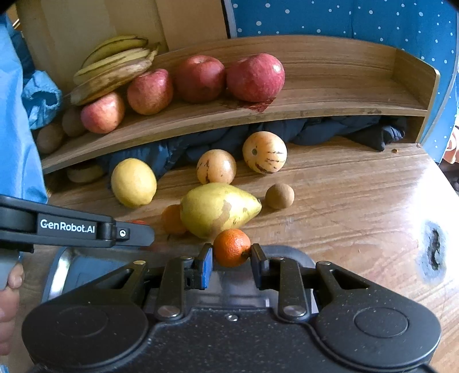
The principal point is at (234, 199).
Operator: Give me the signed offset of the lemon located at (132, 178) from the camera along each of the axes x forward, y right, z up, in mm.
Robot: (216, -108, 22)
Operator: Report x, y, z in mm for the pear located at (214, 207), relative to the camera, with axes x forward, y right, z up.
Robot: (180, -15, -8)
